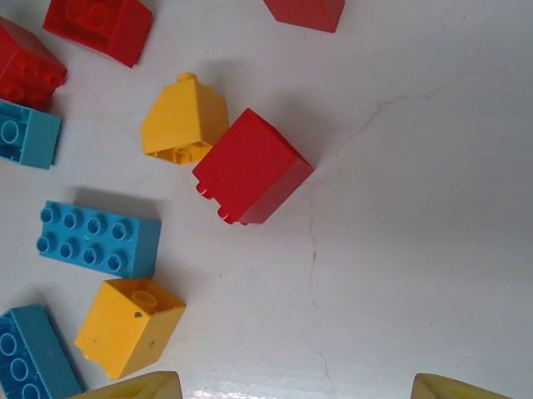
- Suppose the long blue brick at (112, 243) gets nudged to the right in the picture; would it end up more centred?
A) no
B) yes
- B) yes
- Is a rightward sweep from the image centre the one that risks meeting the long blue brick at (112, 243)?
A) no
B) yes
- A) no
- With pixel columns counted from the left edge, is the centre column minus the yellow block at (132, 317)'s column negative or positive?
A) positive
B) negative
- A) positive
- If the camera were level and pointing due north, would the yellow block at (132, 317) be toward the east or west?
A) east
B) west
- B) west
